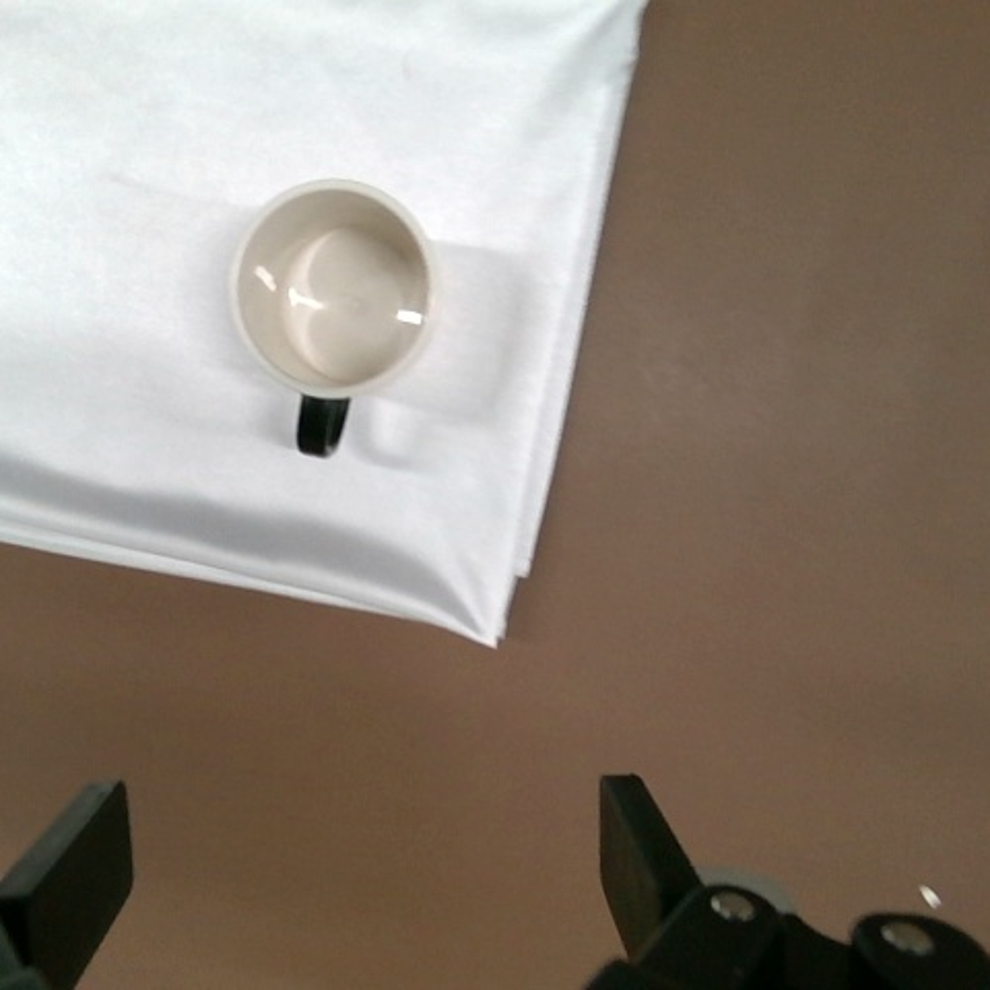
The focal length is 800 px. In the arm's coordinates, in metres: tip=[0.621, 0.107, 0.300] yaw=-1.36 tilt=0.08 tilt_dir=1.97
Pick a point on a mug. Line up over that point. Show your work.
Mug: at (335, 258)
Where the gripper would land: (434, 538)
Gap right in the image: about -0.053 m
Gap up in the image: about 0.153 m
Image right, in the arm's axes = (cos(yaw), sin(yaw)) = (cos(-1.36), sin(-1.36)) = (0.209, -0.978)
Image up, in the arm's axes = (-sin(yaw), cos(yaw)) = (0.978, 0.209)
Move = gap right * image right + gap up * image up = -0.053 * (0.209, -0.978) + 0.153 * (0.978, 0.209) = (0.139, 0.084) m
New position = tip + move = (0.621, 0.107) + (0.139, 0.084) = (0.760, 0.191) m
Length of the move = sqrt(0.139^2 + 0.084^2) = 0.162 m
Lined up before the move (within 0.02 m)? 0.162 >= 0.02, so no
